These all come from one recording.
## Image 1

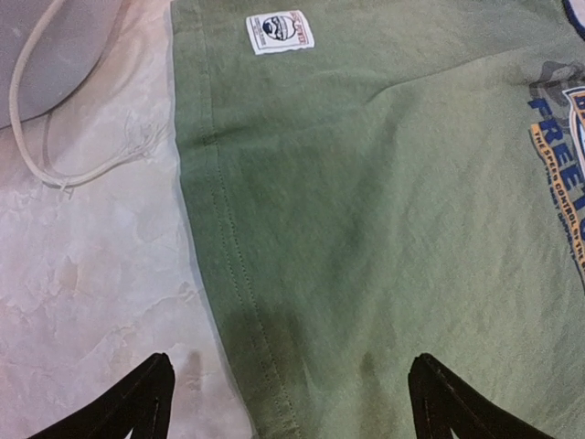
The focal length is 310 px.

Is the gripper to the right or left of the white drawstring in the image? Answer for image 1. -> right
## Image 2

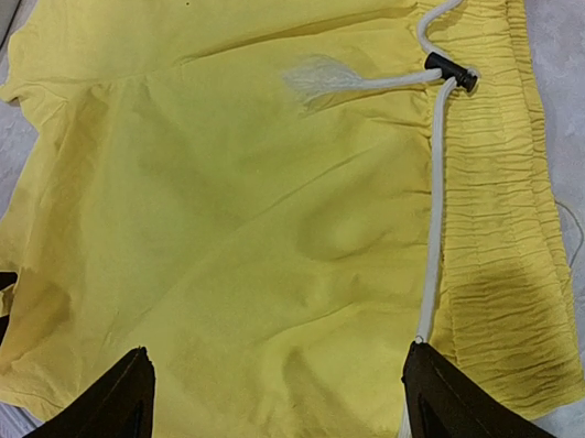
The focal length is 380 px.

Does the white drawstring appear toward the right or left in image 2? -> right
